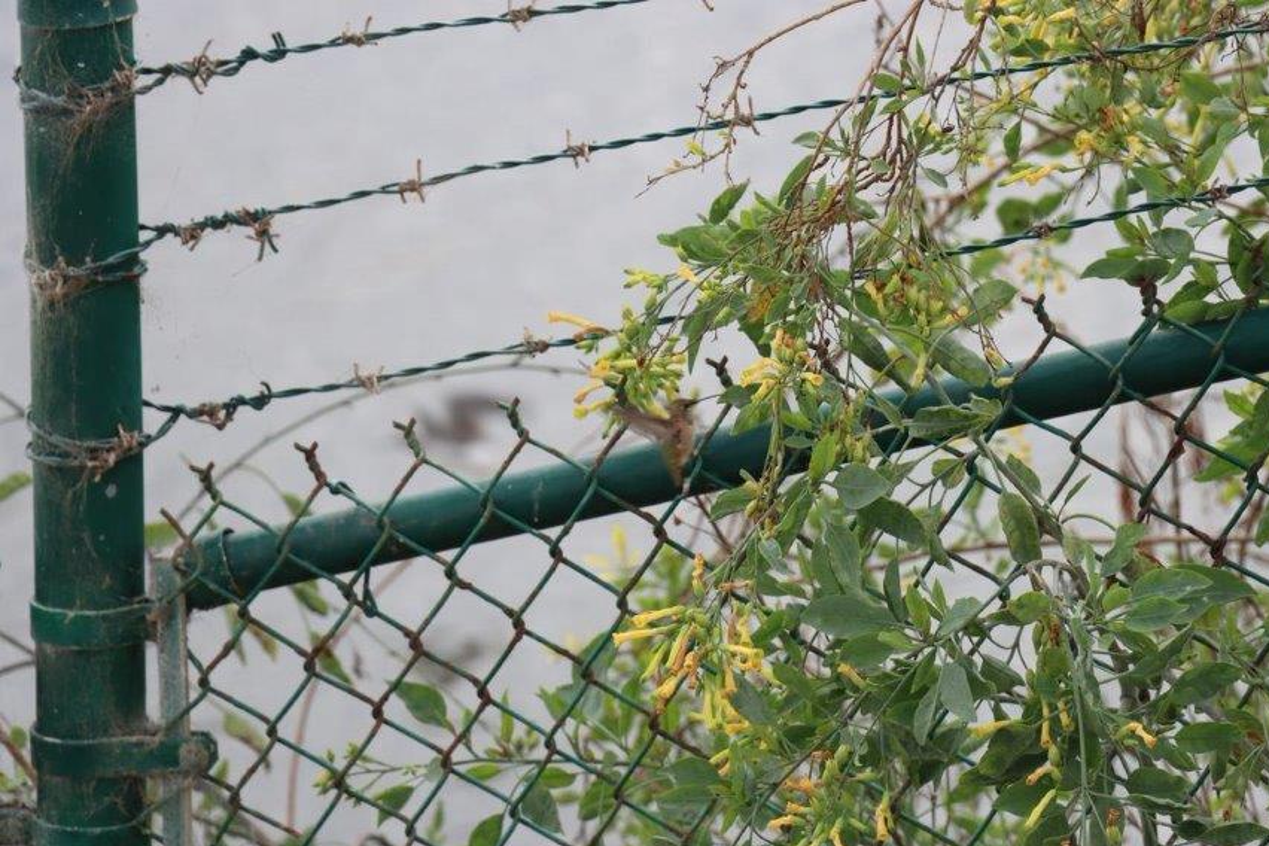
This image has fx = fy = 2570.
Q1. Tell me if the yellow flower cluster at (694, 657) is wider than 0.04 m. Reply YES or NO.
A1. YES

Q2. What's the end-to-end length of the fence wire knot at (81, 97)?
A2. Roughly 0.06 m

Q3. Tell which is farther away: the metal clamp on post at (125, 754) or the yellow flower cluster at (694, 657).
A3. The metal clamp on post

